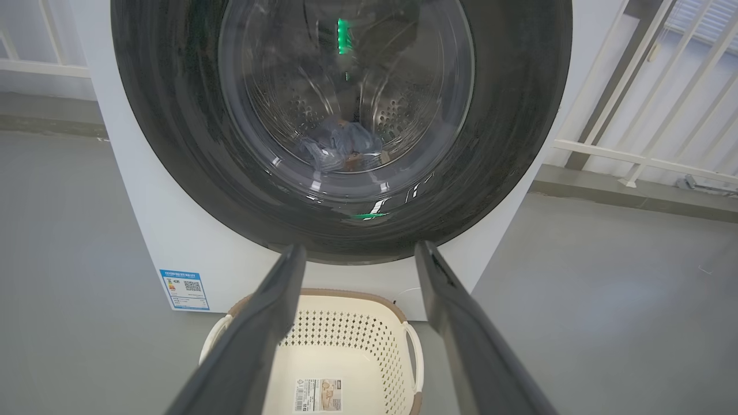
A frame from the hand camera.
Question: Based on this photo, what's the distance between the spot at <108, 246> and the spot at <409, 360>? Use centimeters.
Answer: Roughly 71.3 cm in a straight line.

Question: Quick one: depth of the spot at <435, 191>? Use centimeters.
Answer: It's roughly 38.5 cm from the lens.

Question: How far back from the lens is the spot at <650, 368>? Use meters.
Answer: 0.584 m, roughly.

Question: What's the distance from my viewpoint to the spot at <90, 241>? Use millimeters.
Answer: Approximately 640 mm.

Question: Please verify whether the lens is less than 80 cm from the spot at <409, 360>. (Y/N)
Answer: Y

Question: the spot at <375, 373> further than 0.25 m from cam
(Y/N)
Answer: Y

